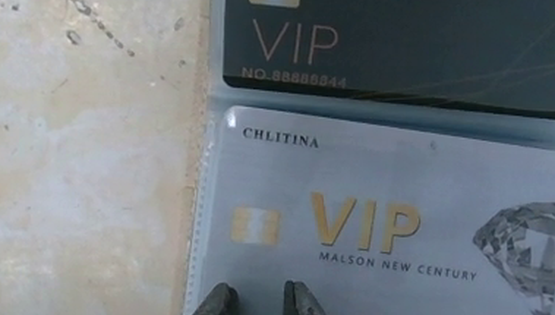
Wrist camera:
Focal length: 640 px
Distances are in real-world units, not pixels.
Euclidean distance pixel (82,195) to pixel (273,53): 0.06 meters
pixel (82,195) depth (from camera): 0.17 meters
measured depth of pixel (240,76): 0.16 meters
pixel (396,128)–pixel (240,76) distance: 0.04 meters
pixel (302,290) → pixel (372,182) length: 0.03 meters
depth reading for pixel (372,182): 0.15 meters
